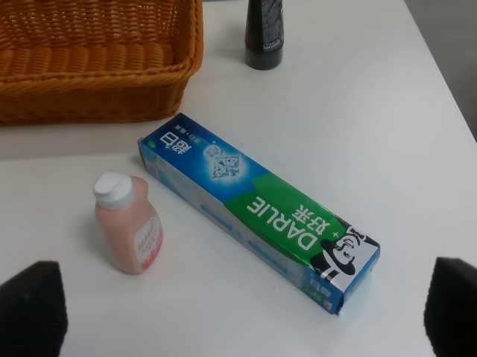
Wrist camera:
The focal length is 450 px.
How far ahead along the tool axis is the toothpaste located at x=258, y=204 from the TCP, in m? 0.251 metres
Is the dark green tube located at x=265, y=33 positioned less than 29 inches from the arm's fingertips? yes
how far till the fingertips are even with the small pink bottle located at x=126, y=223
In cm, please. 20.1 centimetres
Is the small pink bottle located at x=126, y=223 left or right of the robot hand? left
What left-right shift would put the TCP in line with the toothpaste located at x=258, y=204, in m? right 0.014 metres
